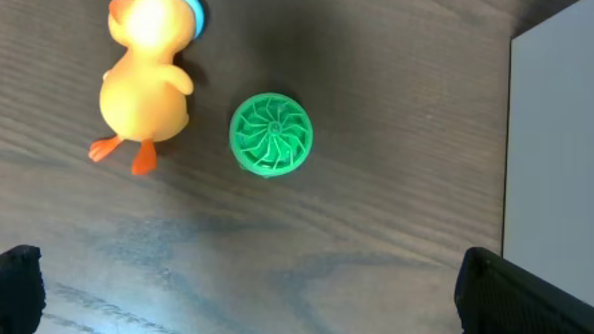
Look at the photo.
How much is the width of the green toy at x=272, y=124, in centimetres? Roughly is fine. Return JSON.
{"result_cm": 5}
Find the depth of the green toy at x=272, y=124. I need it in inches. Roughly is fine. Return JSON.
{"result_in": 10}
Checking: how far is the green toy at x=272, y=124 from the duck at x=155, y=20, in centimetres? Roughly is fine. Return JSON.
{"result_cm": 9}
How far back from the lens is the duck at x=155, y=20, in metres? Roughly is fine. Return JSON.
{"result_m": 0.26}
